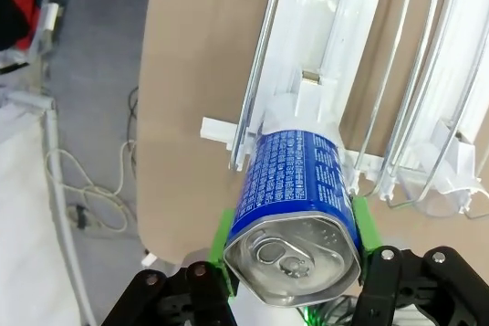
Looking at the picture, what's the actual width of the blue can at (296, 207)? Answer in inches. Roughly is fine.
2in.
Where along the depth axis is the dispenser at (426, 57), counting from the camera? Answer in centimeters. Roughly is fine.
22cm.
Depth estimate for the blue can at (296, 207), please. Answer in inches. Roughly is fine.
4in.
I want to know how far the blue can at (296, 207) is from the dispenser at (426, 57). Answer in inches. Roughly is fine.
7in.
